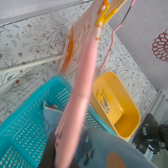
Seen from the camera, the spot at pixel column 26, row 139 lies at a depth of 0.27 meters.
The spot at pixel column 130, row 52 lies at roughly 0.74 meters from the camera.
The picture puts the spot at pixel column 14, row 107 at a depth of 0.27 meters.
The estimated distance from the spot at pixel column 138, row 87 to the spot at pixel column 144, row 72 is 0.16 meters.
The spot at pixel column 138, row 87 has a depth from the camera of 0.65 meters.
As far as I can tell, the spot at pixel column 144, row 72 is 0.75 meters from the camera.
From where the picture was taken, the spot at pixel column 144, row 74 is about 0.76 meters away.
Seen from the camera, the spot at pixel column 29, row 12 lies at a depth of 0.41 meters.
